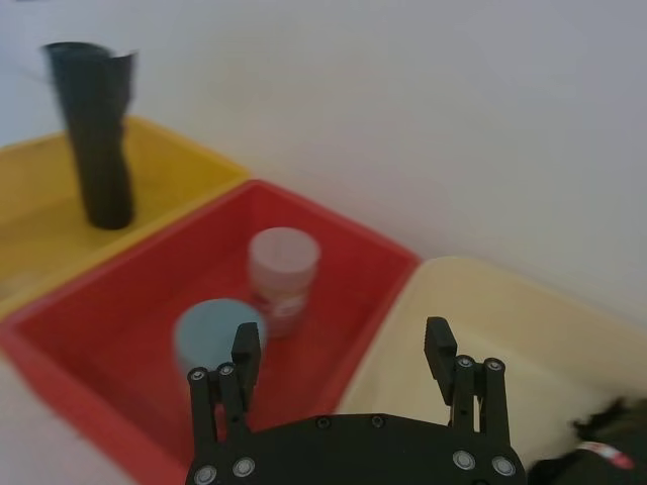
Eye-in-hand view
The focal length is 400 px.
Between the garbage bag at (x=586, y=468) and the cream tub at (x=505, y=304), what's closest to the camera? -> The garbage bag
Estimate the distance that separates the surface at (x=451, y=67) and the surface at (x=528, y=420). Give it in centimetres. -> Approximately 29.6 cm
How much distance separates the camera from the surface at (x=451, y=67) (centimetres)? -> Approximately 32.1 cm
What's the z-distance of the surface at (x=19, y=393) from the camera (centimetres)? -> Approximately 26.2 cm
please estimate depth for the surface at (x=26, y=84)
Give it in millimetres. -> Approximately 576 mm
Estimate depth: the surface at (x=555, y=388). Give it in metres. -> Approximately 0.347 m
